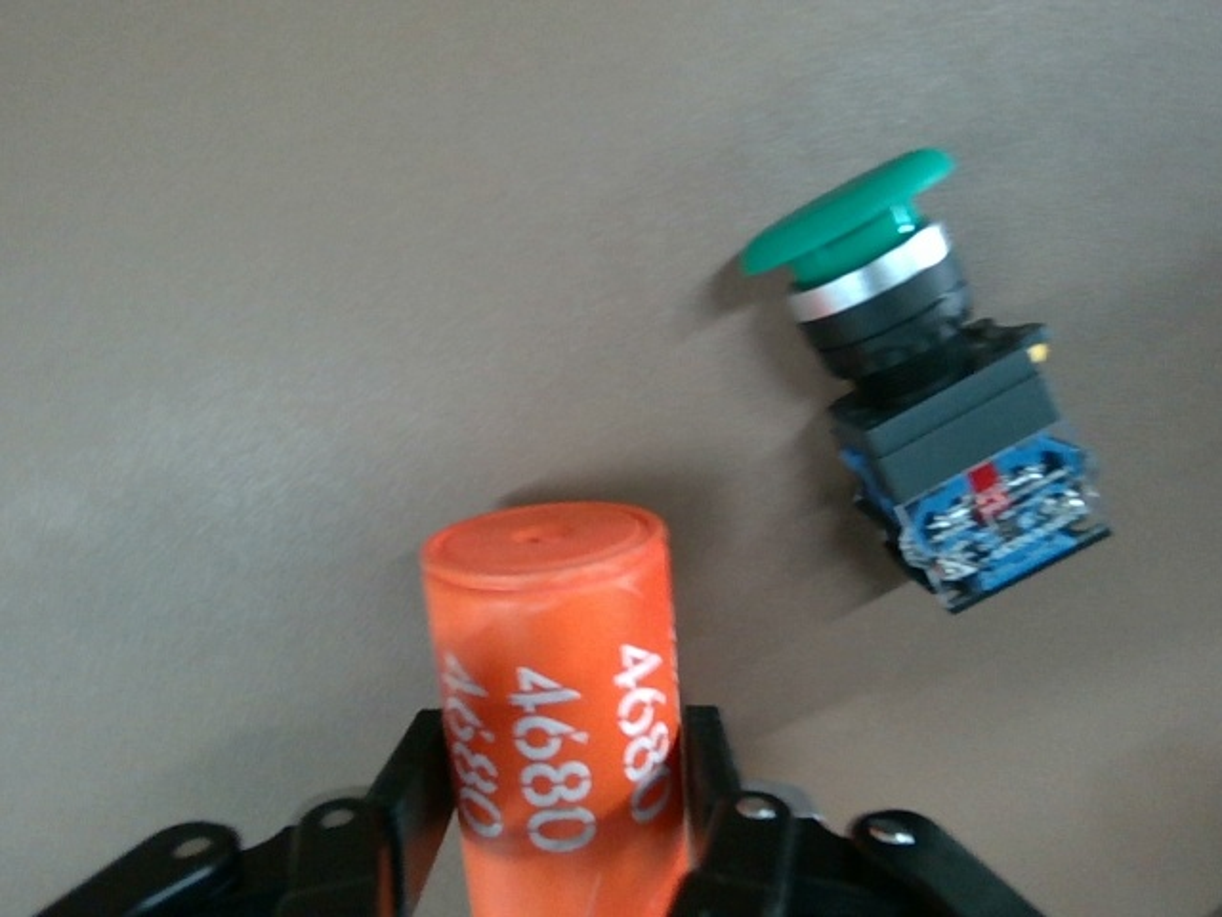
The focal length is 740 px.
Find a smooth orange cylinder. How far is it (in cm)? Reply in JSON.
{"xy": [548, 597], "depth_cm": 12.0}
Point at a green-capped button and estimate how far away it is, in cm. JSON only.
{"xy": [860, 220], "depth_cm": 12.5}
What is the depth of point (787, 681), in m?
0.168
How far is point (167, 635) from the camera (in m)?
0.170
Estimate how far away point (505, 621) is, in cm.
12.2
